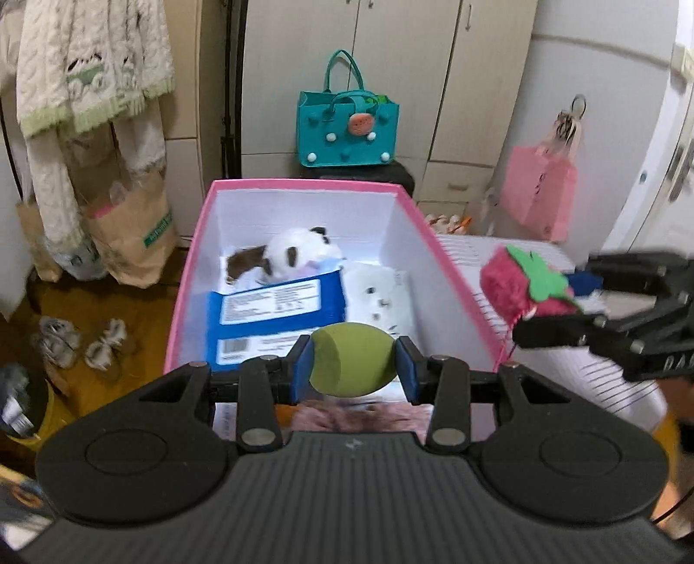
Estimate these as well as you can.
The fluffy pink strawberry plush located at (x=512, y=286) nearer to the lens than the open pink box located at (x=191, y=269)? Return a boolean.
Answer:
true
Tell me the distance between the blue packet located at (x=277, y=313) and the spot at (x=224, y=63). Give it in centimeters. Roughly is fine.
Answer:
roughly 121 cm
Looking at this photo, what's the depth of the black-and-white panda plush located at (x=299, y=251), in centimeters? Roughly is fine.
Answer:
roughly 30 cm
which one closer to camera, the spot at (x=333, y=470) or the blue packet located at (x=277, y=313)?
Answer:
the spot at (x=333, y=470)
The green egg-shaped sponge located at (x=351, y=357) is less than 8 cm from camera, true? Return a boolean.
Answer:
false
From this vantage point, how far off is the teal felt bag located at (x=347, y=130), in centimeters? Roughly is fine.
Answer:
roughly 88 cm
